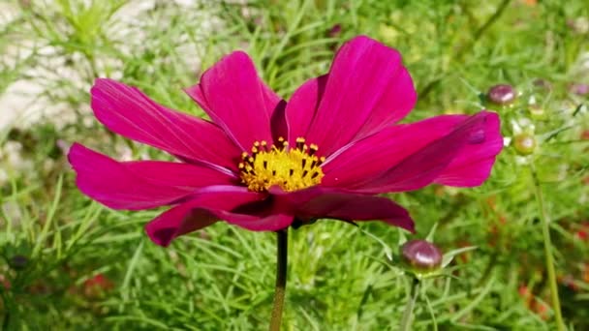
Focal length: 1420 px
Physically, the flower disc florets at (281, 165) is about 16 mm in length.
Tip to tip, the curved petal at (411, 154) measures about 32 mm.
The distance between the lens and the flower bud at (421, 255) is 245 mm.
